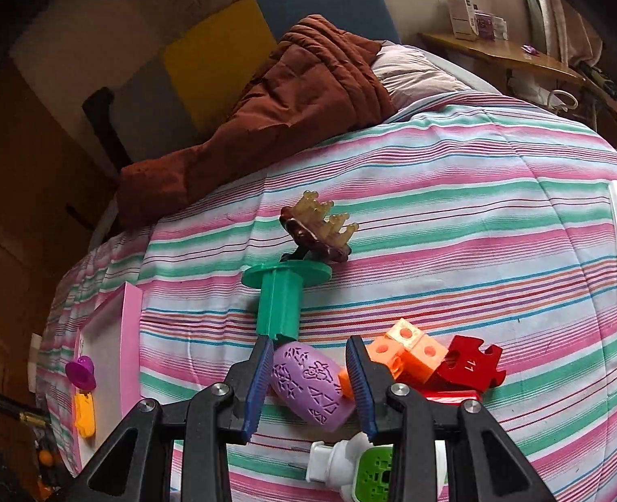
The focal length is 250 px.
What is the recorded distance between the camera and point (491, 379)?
107 mm

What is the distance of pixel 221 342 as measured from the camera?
20.3 centimetres

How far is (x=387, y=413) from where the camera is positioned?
6.4 centimetres

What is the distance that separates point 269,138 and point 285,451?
33.8 cm

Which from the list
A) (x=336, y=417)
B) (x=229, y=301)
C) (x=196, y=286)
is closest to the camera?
(x=336, y=417)

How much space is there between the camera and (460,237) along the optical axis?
0.183m

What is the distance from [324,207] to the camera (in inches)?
7.47

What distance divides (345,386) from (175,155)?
0.394 metres

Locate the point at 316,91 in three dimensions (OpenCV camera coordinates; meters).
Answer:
(0.011, -0.229, 0.304)

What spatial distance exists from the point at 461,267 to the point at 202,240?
0.932 ft

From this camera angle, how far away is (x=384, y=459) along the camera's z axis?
86 mm

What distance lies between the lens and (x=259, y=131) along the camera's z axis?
0.983 feet

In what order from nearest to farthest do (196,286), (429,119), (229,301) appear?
(229,301)
(196,286)
(429,119)

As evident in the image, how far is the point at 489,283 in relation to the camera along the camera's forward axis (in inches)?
6.05

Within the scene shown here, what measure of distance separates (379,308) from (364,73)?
1.166 feet

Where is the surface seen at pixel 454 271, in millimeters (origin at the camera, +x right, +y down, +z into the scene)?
(113, 14, 170)

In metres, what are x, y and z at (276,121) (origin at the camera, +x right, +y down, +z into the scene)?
(-0.044, -0.179, 0.307)

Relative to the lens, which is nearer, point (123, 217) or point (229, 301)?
point (229, 301)

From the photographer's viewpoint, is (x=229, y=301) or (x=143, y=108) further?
(x=143, y=108)

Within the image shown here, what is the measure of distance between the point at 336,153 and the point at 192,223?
21.6cm

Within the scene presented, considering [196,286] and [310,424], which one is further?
[196,286]

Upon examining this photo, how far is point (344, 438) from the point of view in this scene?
129 millimetres

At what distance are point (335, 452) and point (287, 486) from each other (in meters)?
0.065
